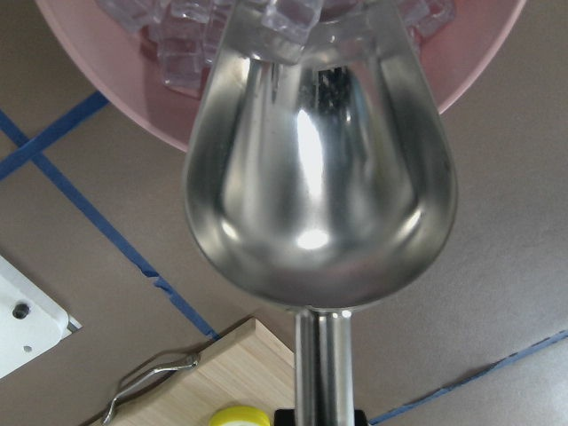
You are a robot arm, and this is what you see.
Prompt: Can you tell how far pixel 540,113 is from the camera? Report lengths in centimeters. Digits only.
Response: 28.8

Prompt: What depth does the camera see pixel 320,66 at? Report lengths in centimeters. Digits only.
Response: 15.5

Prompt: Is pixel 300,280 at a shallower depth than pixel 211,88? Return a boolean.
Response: true

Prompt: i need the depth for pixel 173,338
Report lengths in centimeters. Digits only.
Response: 35.7

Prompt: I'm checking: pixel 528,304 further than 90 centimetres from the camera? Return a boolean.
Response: false

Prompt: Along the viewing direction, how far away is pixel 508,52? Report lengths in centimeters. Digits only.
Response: 26.7

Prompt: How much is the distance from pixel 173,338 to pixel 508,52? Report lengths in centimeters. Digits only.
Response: 33.6

